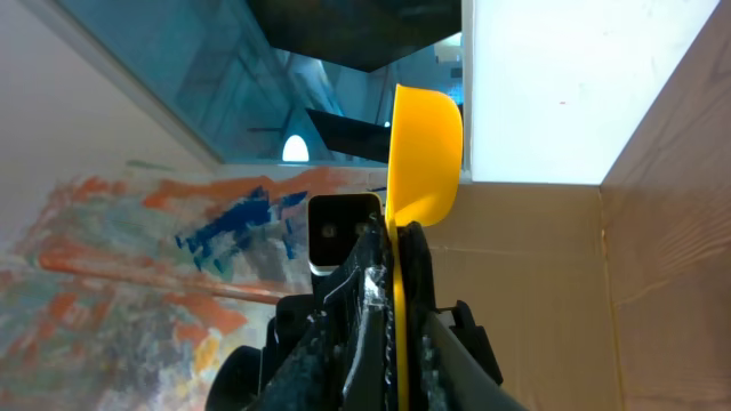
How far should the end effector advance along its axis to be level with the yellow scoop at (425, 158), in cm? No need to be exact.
Roughly 4 cm.
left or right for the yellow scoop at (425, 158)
Right, as far as I can tell.
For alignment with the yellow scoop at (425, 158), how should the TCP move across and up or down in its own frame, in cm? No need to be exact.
The gripper should go 2 cm to the right and 4 cm up.
